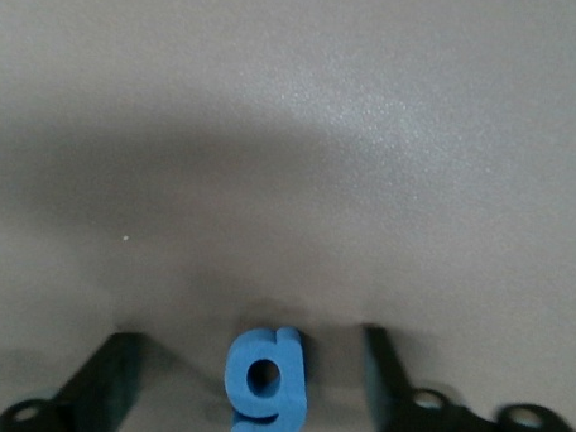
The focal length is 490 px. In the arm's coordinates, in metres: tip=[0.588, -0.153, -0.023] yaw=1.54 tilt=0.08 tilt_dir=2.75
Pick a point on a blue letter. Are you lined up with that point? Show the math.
Blue letter: at (269, 407)
Spot straight below the gripper: (249, 344)
Error right in the picture ~ 0.006 m
Error up in the picture ~ -0.009 m
Picture right, in the arm's axes = (cos(yaw), sin(yaw)) = (cos(1.54), sin(1.54)) = (0.031, 1.000)
Picture up, in the arm's axes = (-sin(yaw), cos(yaw)) = (-1.000, 0.031)
Move = error right * picture right + error up * picture up = 0.006 * (0.031, 1.000) + (-0.009) * (-1.000, 0.031) = (0.009, 0.006) m
Goal = tip + move = (0.588, -0.153) + (0.009, 0.006) = (0.597, -0.147) m
Distance to move = sqrt(0.009**2 + 0.006**2) = 0.011 m
Lined up (within 0.02 m)? 0.011 < 0.02, so yes
